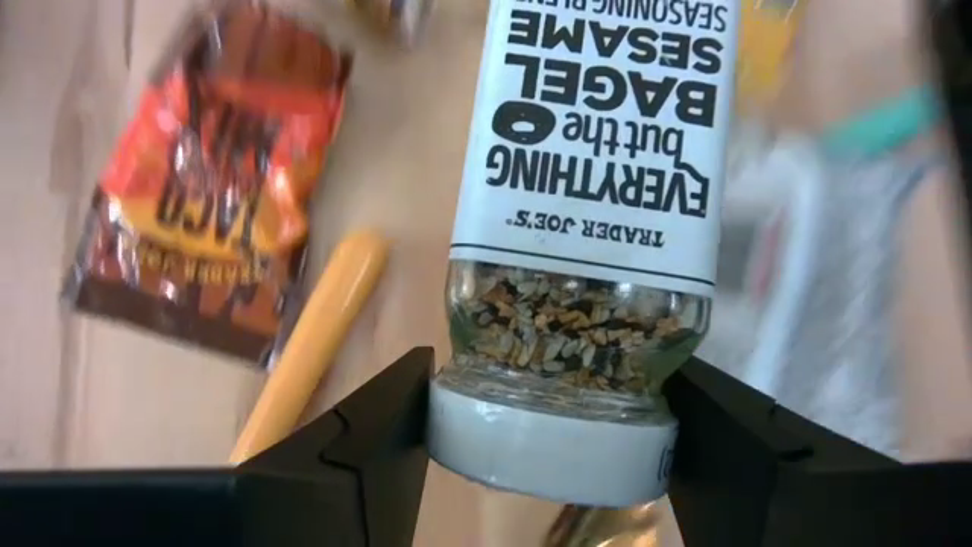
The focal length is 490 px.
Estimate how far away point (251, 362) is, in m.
0.175
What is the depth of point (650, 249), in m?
0.074
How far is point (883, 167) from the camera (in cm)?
16.9
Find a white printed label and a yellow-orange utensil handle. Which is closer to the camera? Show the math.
White printed label: at (577, 228), depth: about 7.4 cm
Yellow-orange utensil handle: at (312, 342), depth: about 17.4 cm
Depths: 7.4 < 17.4
Closer to the camera: white printed label
